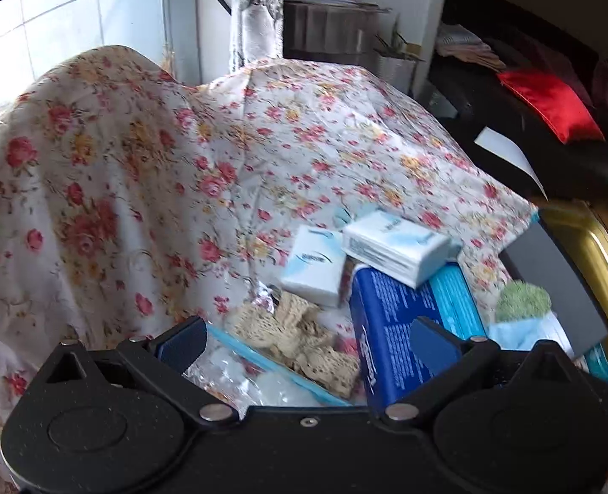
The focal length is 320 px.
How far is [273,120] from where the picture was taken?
1.570 feet

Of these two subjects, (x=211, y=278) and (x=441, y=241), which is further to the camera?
(x=211, y=278)

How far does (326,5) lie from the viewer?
0.622 meters

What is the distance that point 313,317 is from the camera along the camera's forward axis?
0.813 feet

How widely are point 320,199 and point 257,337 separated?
0.191 meters

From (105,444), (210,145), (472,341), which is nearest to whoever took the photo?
(105,444)

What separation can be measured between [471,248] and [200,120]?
13.87 inches

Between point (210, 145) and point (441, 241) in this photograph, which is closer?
point (441, 241)

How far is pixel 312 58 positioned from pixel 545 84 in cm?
94.0

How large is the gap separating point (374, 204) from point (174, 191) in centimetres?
22.4

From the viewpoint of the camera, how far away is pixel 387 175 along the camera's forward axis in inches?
15.89

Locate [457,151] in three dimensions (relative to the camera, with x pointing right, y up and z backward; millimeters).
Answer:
(262, 164, -478)

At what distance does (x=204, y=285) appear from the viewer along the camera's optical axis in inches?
10.62

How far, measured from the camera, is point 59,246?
146 mm

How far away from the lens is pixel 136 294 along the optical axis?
0.201 meters

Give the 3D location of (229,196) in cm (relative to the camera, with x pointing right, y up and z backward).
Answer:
(-8.0, 5.4, -33.0)

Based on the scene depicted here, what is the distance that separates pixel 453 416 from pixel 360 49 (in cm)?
92.8

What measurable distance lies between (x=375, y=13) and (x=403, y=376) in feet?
2.939

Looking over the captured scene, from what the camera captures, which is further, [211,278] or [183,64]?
[183,64]

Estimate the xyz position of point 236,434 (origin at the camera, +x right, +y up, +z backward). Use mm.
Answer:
(-13, -36, -53)

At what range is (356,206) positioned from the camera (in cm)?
36.1

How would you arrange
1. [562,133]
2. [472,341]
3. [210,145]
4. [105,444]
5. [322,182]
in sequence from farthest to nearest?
[562,133] → [322,182] → [210,145] → [472,341] → [105,444]

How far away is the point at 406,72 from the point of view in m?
0.914
